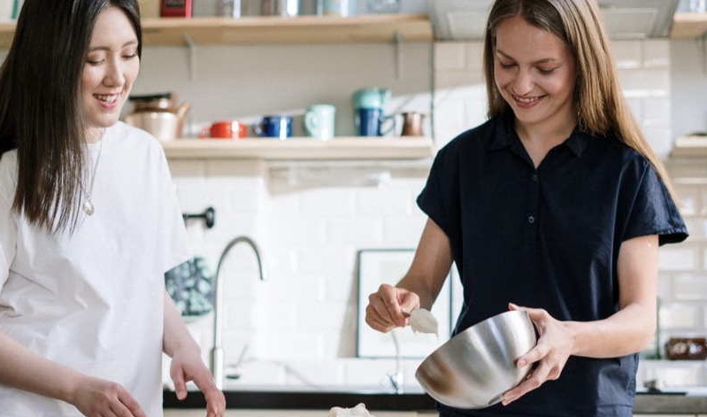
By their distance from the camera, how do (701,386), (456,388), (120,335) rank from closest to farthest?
(456,388) → (120,335) → (701,386)

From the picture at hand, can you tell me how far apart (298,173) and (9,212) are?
2.32 metres

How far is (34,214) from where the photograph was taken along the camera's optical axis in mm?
1681

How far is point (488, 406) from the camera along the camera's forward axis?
1.64 meters

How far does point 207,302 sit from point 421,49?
1.13m

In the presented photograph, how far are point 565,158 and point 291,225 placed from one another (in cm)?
226

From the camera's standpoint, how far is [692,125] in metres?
3.82

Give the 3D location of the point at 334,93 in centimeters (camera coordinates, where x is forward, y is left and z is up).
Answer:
(398, 7, 40)

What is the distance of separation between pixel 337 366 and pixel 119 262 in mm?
2165

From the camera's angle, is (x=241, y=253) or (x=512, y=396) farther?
(x=241, y=253)

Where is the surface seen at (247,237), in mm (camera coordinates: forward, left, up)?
(3611, 336, -92)

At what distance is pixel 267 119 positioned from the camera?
3796mm

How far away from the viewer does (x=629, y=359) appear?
1.73 meters

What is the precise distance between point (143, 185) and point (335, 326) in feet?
7.00

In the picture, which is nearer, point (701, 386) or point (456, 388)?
point (456, 388)

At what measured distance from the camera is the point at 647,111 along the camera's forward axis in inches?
149

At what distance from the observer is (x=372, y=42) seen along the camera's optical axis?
13.0 feet

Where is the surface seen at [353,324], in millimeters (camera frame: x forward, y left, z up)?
(3883, 0, -395)

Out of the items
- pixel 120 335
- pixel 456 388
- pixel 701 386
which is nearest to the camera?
pixel 456 388

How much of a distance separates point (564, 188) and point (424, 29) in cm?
210

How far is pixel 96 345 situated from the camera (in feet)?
5.50

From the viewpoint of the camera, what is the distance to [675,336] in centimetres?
371

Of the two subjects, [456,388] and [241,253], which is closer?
[456,388]
